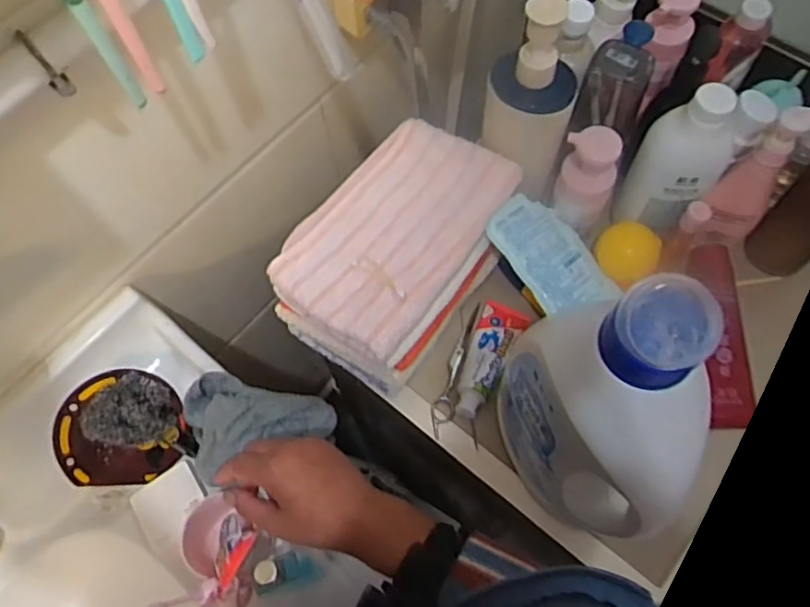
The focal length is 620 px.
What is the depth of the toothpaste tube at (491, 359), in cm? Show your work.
Opposite edges: (516, 310), (456, 413)
Real span ≈ 12.9 cm
Span in pixels = √((516 − 456)² + (413 − 310)²) = 119 px
Depth = focal length × real span / span in pixels = 620 × 12.9 / 119 = 67.2 cm
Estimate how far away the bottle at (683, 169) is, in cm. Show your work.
Opposite edges: (726, 85), (642, 224)
Real span ≈ 16.2 cm
Span in pixels = √((726 − 642)² + (224 − 85)²) = 162 px
Depth = focal length × real span / span in pixels = 620 × 16.2 / 162 = 62.0 cm
